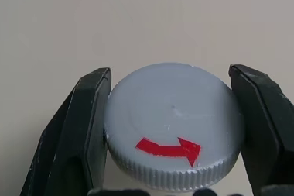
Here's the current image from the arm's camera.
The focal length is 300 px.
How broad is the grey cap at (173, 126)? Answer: 48mm
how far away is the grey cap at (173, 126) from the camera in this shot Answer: 101mm
